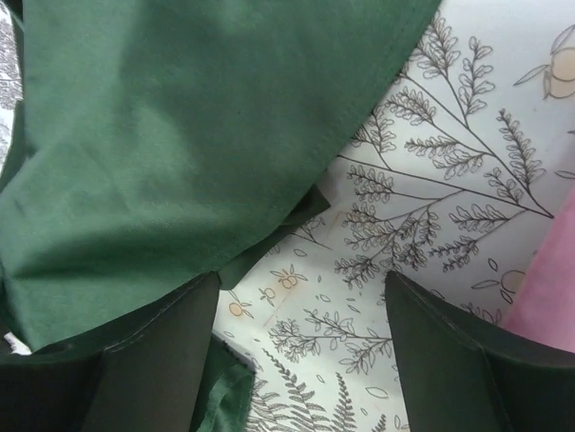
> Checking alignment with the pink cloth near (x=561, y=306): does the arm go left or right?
With respect to the fingers, the pink cloth is located on the right.
